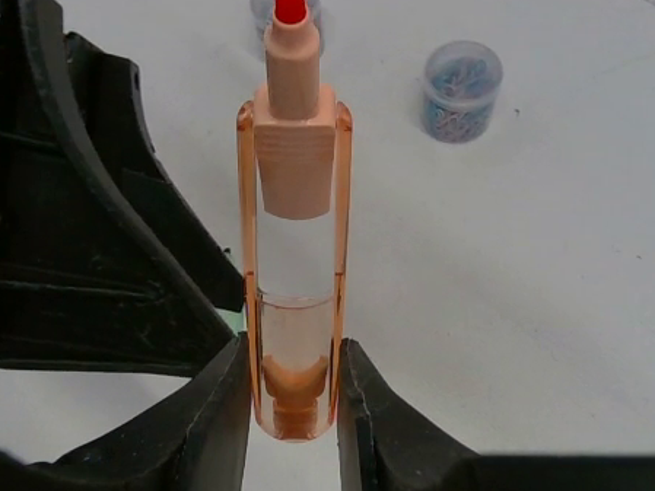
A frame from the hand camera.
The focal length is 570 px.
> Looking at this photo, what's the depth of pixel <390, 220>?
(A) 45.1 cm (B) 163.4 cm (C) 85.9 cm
A
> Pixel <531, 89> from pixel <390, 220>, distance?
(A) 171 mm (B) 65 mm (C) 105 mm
A
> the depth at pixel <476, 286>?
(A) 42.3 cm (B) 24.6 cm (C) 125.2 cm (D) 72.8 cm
A
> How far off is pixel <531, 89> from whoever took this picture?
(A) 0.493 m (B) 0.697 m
A
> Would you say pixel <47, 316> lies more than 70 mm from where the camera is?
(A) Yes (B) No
A
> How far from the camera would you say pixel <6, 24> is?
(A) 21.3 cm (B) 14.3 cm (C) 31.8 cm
B
